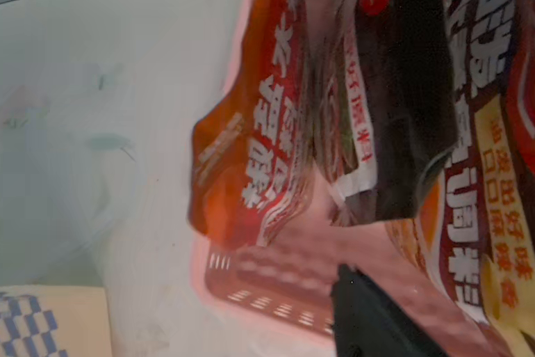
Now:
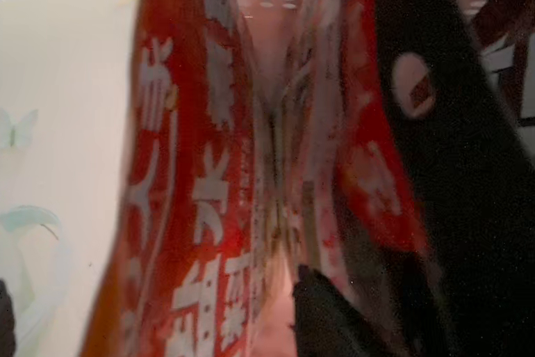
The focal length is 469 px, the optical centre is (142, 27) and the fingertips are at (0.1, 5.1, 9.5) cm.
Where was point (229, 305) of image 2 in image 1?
[284, 161]
